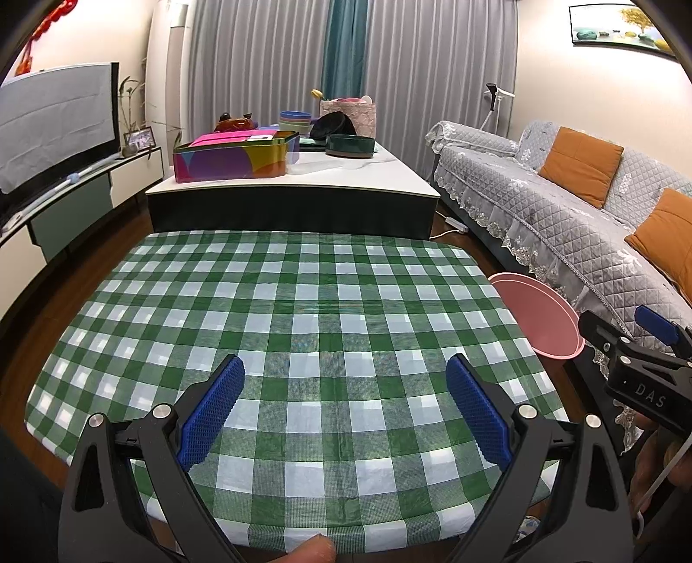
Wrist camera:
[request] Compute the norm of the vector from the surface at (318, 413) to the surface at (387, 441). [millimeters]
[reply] approximately 68 mm
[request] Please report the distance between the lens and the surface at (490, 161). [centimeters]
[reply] approximately 120 cm
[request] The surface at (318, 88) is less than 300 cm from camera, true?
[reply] yes
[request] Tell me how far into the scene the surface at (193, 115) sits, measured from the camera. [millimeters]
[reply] approximately 1703 mm
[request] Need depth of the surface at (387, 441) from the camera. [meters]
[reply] approximately 0.20 m
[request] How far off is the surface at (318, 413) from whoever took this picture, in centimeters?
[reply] approximately 22 cm
